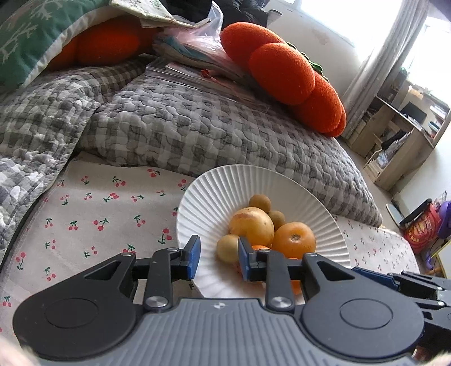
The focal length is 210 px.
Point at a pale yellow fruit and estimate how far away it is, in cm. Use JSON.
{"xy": [251, 223], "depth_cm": 20.3}
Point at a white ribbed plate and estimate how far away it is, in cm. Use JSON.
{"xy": [209, 203], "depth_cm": 22.0}
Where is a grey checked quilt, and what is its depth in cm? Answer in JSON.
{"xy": [66, 103], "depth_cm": 19.6}
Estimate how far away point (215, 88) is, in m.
0.363
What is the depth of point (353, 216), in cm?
35.1
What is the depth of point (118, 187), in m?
0.232
